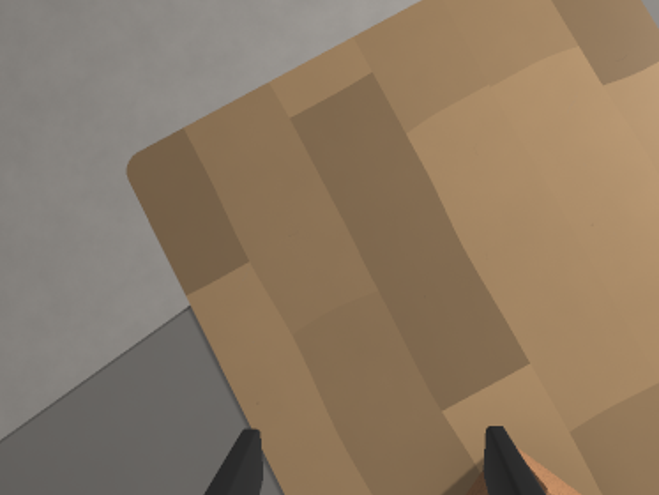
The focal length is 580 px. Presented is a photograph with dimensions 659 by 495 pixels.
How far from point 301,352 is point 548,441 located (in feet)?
0.458

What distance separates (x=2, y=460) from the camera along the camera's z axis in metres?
0.332

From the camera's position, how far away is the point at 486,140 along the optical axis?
318 millimetres

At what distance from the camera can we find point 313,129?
33.2 cm

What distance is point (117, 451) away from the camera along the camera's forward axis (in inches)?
12.78

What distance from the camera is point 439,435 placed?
302 mm

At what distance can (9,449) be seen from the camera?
1.091 ft

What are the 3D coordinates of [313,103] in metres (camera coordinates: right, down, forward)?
(-0.008, -0.081, 0.334)

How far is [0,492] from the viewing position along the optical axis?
33.0cm

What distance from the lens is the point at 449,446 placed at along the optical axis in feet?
0.987

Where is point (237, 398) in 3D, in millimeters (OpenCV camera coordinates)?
(-50, 82, 319)

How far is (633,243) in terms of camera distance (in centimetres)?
30.1

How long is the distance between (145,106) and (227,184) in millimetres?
848

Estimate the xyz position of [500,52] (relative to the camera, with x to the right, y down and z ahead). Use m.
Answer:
(0.096, -0.109, 0.324)

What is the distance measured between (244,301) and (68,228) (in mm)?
881
